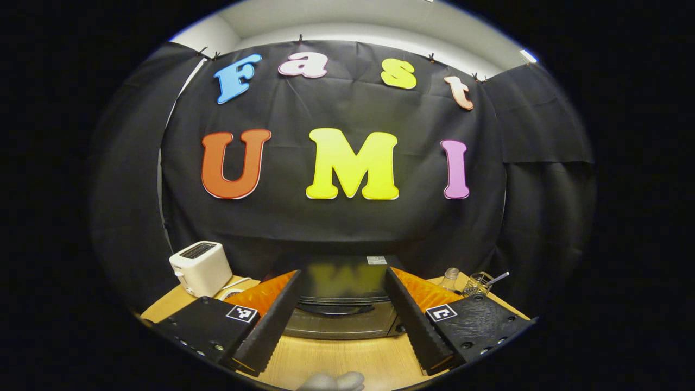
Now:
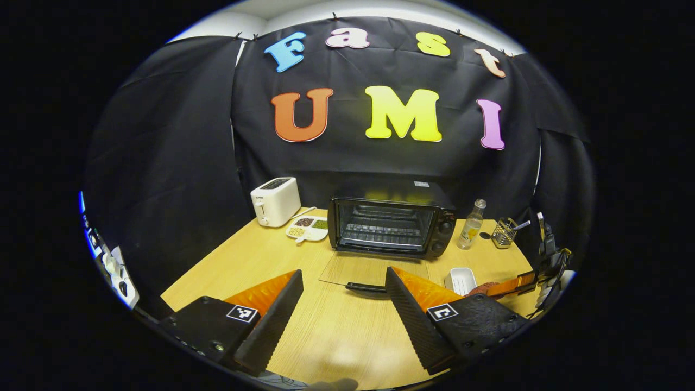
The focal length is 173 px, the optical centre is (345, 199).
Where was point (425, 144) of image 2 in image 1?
[379, 204]
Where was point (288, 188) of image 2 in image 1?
[212, 258]
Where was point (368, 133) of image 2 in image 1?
[309, 193]
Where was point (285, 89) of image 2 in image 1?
[219, 127]
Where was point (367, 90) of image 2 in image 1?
[312, 134]
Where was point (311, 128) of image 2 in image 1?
[241, 182]
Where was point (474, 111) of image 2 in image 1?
[437, 155]
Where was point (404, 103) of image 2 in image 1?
[355, 151]
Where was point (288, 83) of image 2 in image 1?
[224, 120]
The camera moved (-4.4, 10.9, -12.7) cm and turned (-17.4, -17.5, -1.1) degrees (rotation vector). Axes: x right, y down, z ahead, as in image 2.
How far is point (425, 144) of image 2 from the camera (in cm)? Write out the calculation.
Same point in image 1: (379, 204)
Lens distortion: too large to triangulate
Depth by eye ≈ 63.6 cm
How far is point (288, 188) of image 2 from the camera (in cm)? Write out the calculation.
Same point in image 1: (212, 258)
Lens distortion: too large to triangulate
Depth by eye ≈ 63.6 cm
